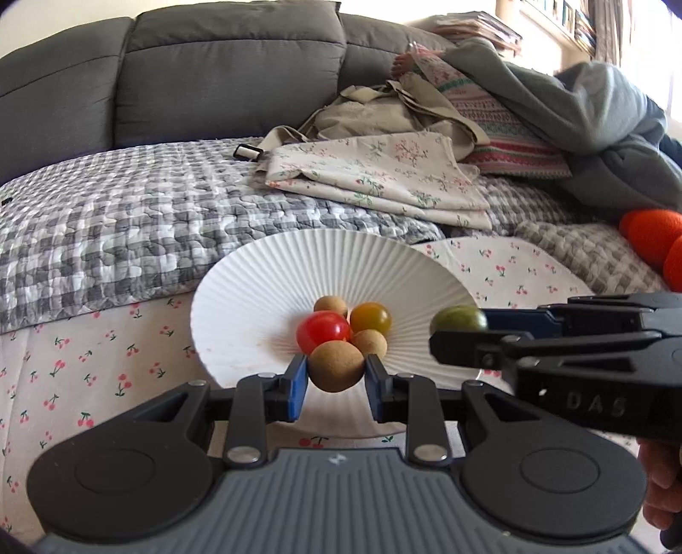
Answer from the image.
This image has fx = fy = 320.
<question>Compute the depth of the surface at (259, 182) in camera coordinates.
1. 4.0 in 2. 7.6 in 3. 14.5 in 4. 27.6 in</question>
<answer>3.</answer>
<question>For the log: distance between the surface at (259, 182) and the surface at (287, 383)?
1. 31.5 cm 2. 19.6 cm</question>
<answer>1.</answer>
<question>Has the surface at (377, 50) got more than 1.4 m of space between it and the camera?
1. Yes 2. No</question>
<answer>2.</answer>
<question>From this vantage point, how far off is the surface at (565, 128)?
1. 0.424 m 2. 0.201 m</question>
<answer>1.</answer>
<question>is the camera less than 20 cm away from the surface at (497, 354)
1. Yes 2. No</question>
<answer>1.</answer>
